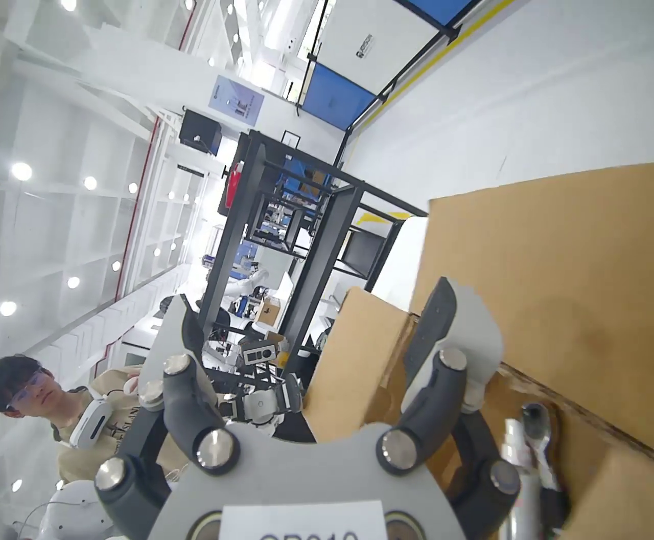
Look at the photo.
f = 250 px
need distance point <161, 513> to point <482, 317>
(in cm) Round it. Number only.
Answer:
10
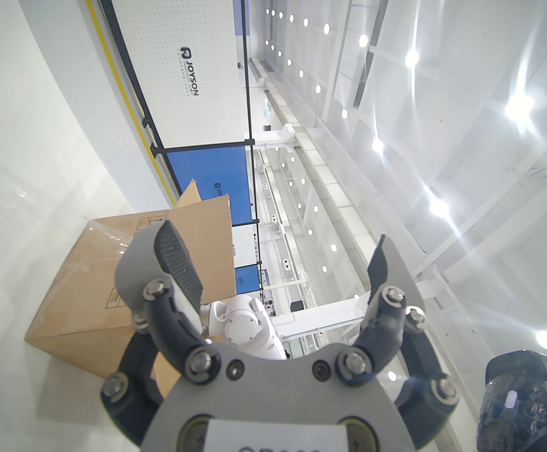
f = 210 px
need distance point <470, 76> to point <253, 9>
(in cm) Round it. Number only.
Answer:
797
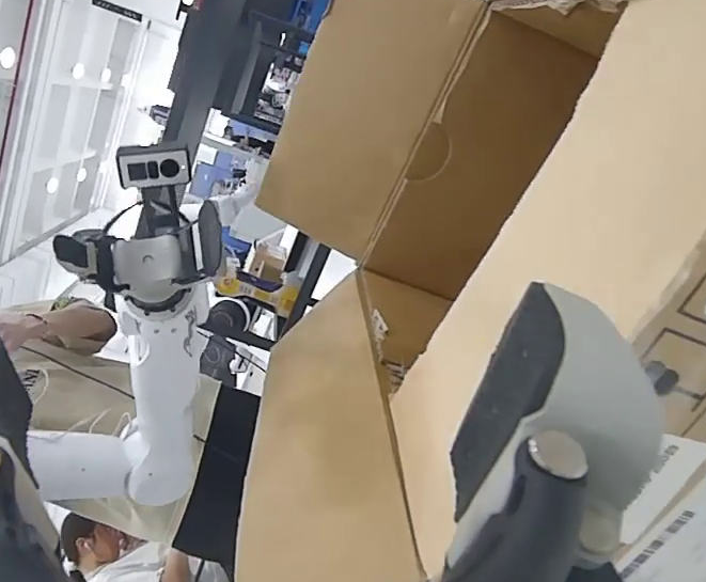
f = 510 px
need distance point <347, 35> to point <63, 370>
(in cm) Round it. Number only.
Answer:
87
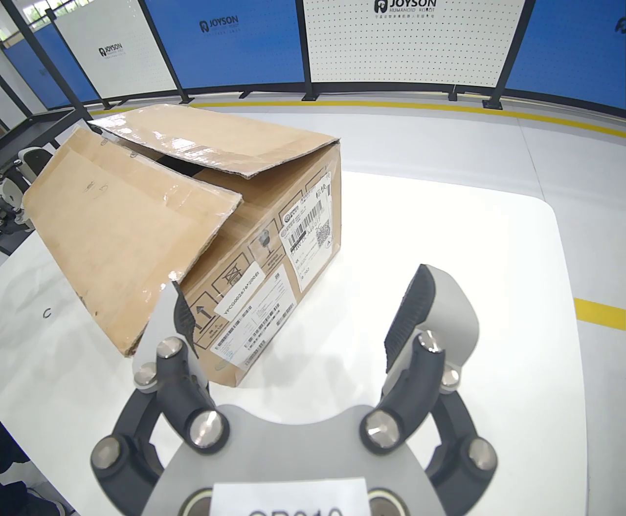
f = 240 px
need distance point <478, 91> to point <106, 74>
(in cm) Round it. Number only.
Answer:
375
